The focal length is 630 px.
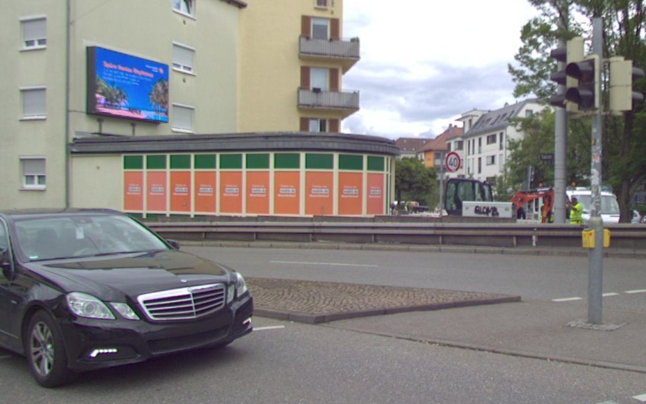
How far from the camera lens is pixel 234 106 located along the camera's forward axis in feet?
119

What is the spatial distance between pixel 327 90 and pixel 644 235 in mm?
25420

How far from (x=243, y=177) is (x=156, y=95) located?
9.59 meters

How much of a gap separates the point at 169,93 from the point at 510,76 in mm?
18712

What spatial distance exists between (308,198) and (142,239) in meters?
14.7

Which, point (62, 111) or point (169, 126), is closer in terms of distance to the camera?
point (62, 111)

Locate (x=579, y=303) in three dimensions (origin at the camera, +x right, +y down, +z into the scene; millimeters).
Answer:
(3576, 1380, 8349)

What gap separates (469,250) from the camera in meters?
15.9

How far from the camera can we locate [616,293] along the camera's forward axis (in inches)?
356

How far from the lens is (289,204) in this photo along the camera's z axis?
73.1 feet

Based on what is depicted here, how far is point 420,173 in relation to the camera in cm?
4161

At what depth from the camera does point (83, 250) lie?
22.2 ft

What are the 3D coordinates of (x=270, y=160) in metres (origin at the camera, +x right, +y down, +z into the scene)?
(-1.76, -1.43, 22.48)

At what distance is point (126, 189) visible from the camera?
2594cm

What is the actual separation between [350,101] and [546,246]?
891 inches

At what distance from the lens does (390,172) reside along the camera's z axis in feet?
78.8

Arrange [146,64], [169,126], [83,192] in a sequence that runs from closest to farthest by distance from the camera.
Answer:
[83,192] → [146,64] → [169,126]

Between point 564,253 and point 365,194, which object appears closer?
point 564,253

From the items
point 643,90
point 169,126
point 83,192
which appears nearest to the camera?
point 643,90

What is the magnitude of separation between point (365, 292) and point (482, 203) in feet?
27.8

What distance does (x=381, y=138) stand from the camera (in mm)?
23430

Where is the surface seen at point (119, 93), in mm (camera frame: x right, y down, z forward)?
(-8656, -4599, 28613)
